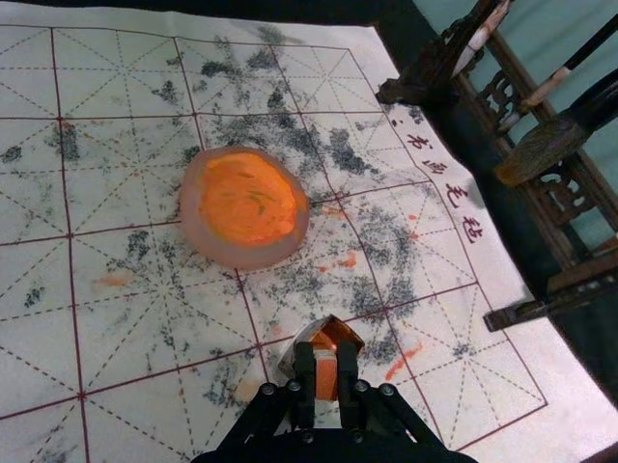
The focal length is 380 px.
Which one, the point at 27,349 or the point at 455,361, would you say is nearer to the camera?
the point at 27,349

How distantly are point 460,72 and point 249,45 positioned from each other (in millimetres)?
211

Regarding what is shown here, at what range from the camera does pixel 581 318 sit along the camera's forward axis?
1.092 ft

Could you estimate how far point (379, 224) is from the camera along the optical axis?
313mm

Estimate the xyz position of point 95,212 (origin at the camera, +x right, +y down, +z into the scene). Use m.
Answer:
(-0.142, -0.013, 0.253)

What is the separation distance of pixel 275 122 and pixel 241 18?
149mm

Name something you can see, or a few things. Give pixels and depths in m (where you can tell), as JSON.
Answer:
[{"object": "pinkish-orange block", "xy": [326, 378], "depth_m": 0.148}, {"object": "brown-orange holder", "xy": [349, 332]}]

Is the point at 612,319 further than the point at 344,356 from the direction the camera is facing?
Yes

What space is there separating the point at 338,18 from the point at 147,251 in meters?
0.375

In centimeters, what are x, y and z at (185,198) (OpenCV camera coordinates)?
(-8.4, -2.3, 26.3)

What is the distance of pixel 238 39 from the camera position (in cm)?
38.9

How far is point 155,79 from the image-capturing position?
0.325m

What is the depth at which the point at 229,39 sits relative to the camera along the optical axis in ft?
1.258

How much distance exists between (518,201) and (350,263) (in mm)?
214

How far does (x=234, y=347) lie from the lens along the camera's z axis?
236 mm

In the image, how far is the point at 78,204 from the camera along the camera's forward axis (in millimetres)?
252

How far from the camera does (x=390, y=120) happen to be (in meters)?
0.396

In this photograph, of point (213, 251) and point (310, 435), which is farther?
point (213, 251)
